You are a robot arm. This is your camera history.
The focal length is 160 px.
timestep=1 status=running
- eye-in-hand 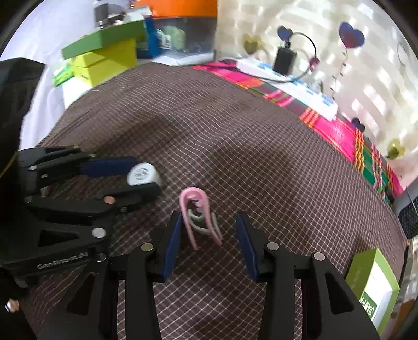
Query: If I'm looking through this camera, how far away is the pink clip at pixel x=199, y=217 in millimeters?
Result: approximately 118 millimetres
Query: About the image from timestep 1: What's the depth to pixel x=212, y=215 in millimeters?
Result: approximately 121 millimetres
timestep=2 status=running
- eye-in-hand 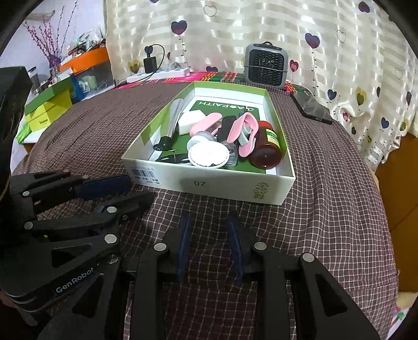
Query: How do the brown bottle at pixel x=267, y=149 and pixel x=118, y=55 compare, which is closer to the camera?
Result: the brown bottle at pixel x=267, y=149
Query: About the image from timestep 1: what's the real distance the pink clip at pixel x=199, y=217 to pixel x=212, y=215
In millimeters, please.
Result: approximately 10 millimetres
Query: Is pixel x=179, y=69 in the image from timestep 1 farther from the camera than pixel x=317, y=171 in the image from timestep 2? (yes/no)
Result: yes
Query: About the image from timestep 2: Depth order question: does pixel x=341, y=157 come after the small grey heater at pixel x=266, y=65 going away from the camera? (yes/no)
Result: no
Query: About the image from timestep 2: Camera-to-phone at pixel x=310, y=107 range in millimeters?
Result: approximately 288 millimetres
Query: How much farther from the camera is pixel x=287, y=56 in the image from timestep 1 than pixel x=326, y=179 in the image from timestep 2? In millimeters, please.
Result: 94 millimetres
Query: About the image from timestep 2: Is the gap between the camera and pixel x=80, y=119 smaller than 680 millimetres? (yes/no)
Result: yes
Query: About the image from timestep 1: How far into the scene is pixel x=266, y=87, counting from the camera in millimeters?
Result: approximately 280 millimetres
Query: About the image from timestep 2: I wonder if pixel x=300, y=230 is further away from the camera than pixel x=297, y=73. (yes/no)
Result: no
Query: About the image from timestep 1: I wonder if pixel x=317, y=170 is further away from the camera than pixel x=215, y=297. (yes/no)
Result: yes
